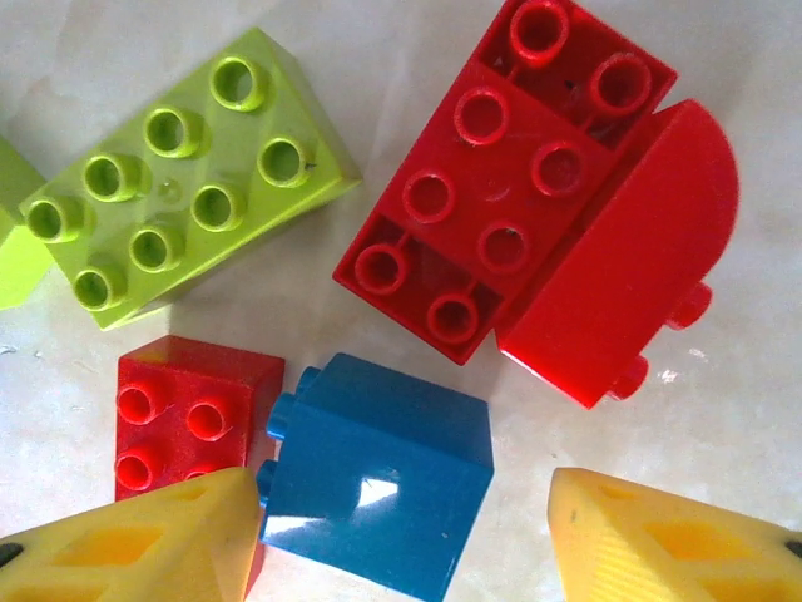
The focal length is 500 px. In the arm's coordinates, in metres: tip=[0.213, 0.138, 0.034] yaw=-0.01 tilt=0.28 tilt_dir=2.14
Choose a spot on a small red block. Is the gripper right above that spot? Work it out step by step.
Small red block: at (188, 401)
Spot straight below the gripper: (404, 492)
Offset right in the image ≈ -0.048 m
Offset up in the image ≈ 0.012 m
Image right, in the arm's axes = (cos(yaw), sin(yaw)) = (cos(-0.01), sin(-0.01)) = (1.000, -0.010)
Image up, in the arm's axes = (-sin(yaw), cos(yaw)) = (0.010, 1.000)
Move = offset right · image right + offset up · image up = -0.048 · (1.000, -0.010) + 0.012 · (0.010, 1.000) = (-0.048, 0.012) m
New position = tip + move = (0.213, 0.138) + (-0.048, 0.012) = (0.165, 0.150) m
Distance to move = √((-0.048)² + 0.012²) = 0.049 m
Lined up (within 0.02 m)? 0.049 ≥ 0.02, so no
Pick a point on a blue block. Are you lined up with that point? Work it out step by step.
Blue block: at (376, 458)
Spot straight below the gripper: (404, 492)
Offset right in the image ≈ -0.005 m
Offset up in the image ≈ 0.007 m
Image right, in the arm's axes = (cos(yaw), sin(yaw)) = (cos(-0.01), sin(-0.01)) = (1.000, -0.010)
Image up, in the arm's axes = (-sin(yaw), cos(yaw)) = (0.010, 1.000)
Move = offset right · image right + offset up · image up = -0.005 · (1.000, -0.010) + 0.007 · (0.010, 1.000) = (-0.005, 0.007) m
New position = tip + move = (0.213, 0.138) + (-0.005, 0.007) = (0.208, 0.145) m
Distance to move = √((-0.005)² + 0.007²) = 0.009 m
Lined up (within 0.02 m)? 0.009 < 0.02, so yes
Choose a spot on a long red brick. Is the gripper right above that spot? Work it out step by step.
Long red brick: at (501, 213)
Spot straight below the gripper: (404, 492)
Offset right in the image ≈ 0.016 m
Offset up in the image ≈ 0.051 m
Image right, in the arm's axes = (cos(yaw), sin(yaw)) = (cos(-0.01), sin(-0.01)) = (1.000, -0.010)
Image up, in the arm's axes = (-sin(yaw), cos(yaw)) = (0.010, 1.000)
Move = offset right · image right + offset up · image up = 0.016 · (1.000, -0.010) + 0.051 · (0.010, 1.000) = (0.017, 0.051) m
New position = tip + move = (0.213, 0.138) + (0.017, 0.051) = (0.230, 0.189) m
Distance to move = √(0.017² + 0.051²) = 0.054 m
Lined up (within 0.02 m)? 0.054 ≥ 0.02, so no
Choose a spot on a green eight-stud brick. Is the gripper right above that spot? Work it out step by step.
Green eight-stud brick: at (176, 176)
Spot straight below the gripper: (404, 492)
Offset right in the image ≈ -0.046 m
Offset up in the image ≈ 0.059 m
Image right, in the arm's axes = (cos(yaw), sin(yaw)) = (cos(-0.01), sin(-0.01)) = (1.000, -0.010)
Image up, in the arm's axes = (-sin(yaw), cos(yaw)) = (0.010, 1.000)
Move = offset right · image right + offset up · image up = -0.046 · (1.000, -0.010) + 0.059 · (0.010, 1.000) = (-0.045, 0.059) m
New position = tip + move = (0.213, 0.138) + (-0.045, 0.059) = (0.168, 0.197) m
Distance to move = √((-0.045)² + 0.059²) = 0.074 m
Lined up (within 0.02 m)? 0.074 ≥ 0.02, so no
